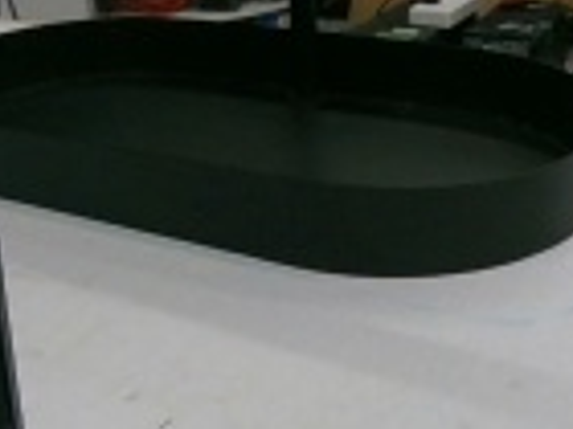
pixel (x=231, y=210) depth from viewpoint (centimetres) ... 28.0
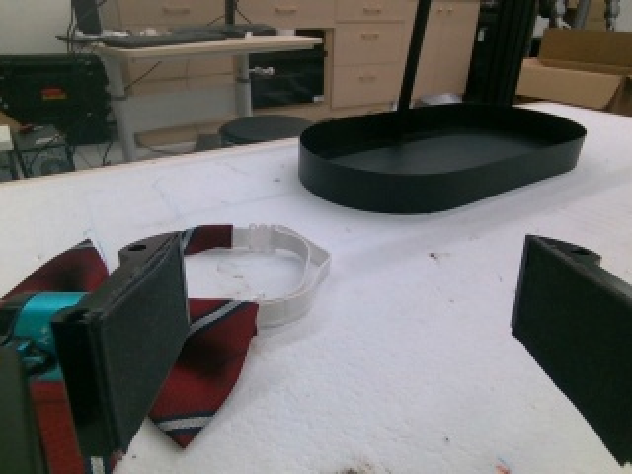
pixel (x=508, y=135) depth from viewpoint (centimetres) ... 48.2
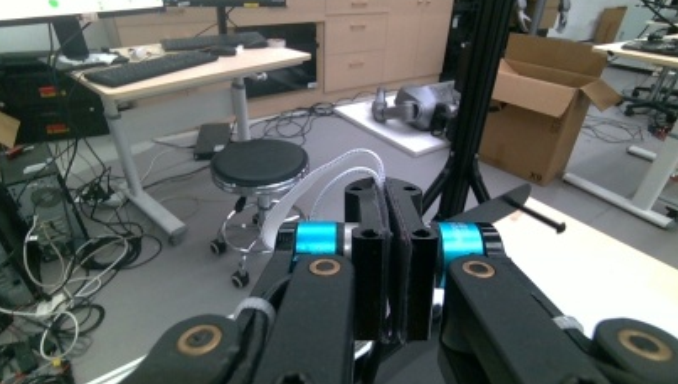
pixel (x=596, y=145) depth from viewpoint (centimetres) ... 240.7
